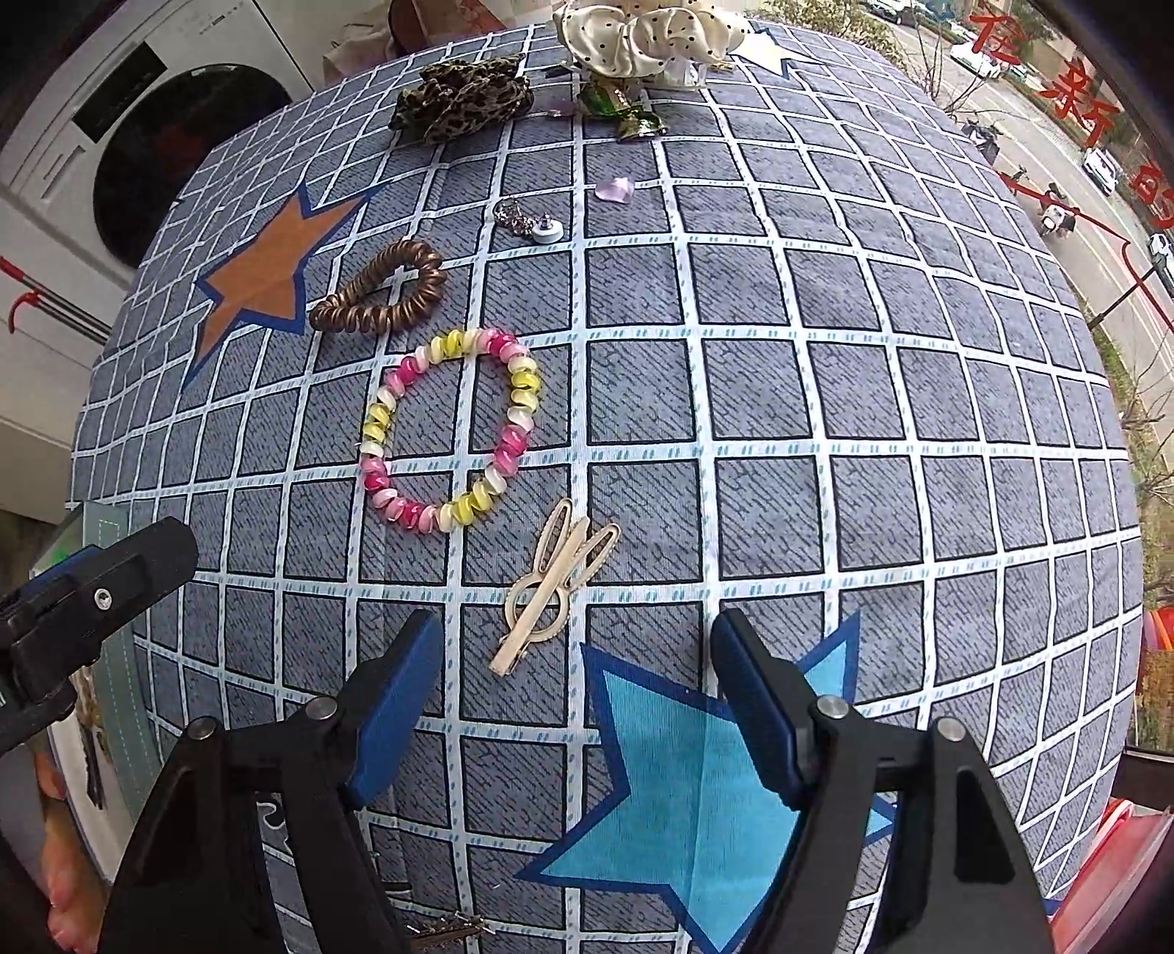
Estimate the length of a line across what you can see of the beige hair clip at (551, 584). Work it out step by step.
Actual span ≈ 5.3 cm
Edge pixels: (500, 675), (588, 519)
Span in the image = √((588 − 500)² + (675 − 519)²) = 179 px
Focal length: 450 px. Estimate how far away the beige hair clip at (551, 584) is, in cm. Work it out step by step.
Depth = focal length × actual span ÷ span in the image = 450 × 5.3 ÷ 179 = 13.3 cm
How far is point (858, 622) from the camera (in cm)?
11.8
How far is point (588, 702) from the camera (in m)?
0.12
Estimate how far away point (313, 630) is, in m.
0.14
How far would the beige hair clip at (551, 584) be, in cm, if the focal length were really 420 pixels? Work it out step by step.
Depth = focal length × actual span ÷ span in the image = 420 × 5.3 ÷ 179 = 12.4 cm
